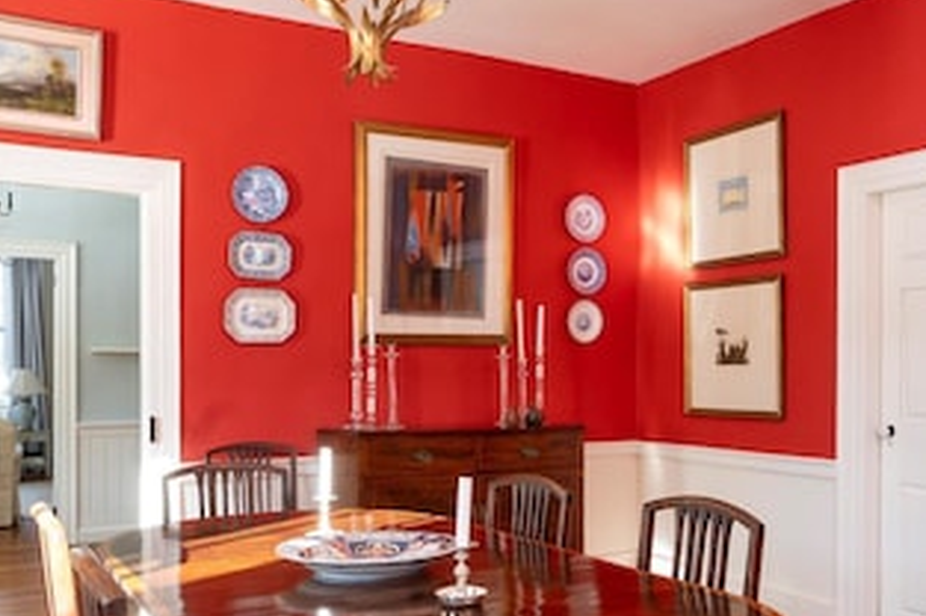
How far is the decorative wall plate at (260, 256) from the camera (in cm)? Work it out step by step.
Opposite edges: (226, 256), (294, 256)
Actual size ≈ 30.1 cm
Apparent size = 294 − 226 = 68 px
Focal length ≈ 960 px
Depth = focal length × actual size / apparent size = 960 × 30.1 / 68 = 424.9 cm
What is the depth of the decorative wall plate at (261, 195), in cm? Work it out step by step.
Opposite edges: (230, 194), (292, 194)
Actual size ≈ 27.7 cm
Apparent size = 292 − 230 = 62 px
Depth = focal length × actual size / apparent size = 960 × 27.7 / 62 = 428.9 cm
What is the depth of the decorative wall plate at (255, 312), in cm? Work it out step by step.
Opposite edges: (222, 315), (297, 315)
Actual size ≈ 33.5 cm
Apparent size = 297 − 222 = 75 px
Depth = focal length × actual size / apparent size = 960 × 33.5 / 75 = 428.8 cm
